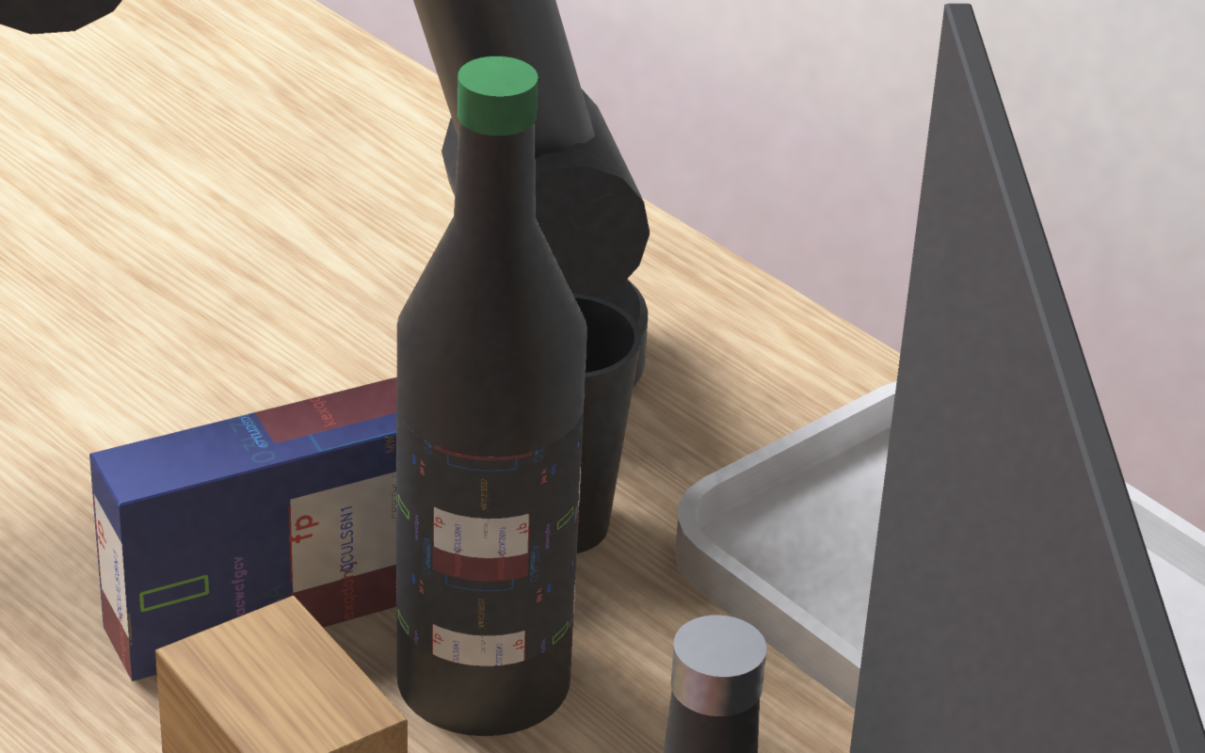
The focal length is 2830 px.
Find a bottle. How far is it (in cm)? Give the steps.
Pixel: (489, 437)
Endpoints: (396, 396), (583, 396)
Apparent size = 583 - 396 = 187 px
Actual size ≈ 7.4 cm
Depth = focal length · actual size / apparent size = 2830 · 7.4 / 187 = 112.0 cm
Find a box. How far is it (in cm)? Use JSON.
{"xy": [248, 520], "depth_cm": 120.5}
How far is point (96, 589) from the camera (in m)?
1.275
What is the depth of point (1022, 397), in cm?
72.0
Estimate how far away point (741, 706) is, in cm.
91.0
